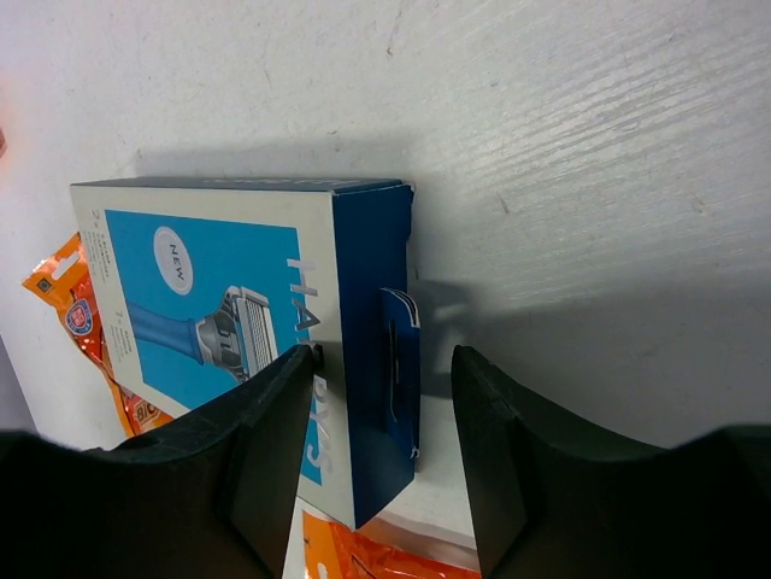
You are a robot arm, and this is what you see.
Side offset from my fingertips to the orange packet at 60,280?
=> left 21.0 cm
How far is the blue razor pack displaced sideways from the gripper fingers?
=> left 5.6 cm
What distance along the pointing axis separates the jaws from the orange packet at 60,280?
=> 12.2 cm
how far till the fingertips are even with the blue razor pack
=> 3.1 cm
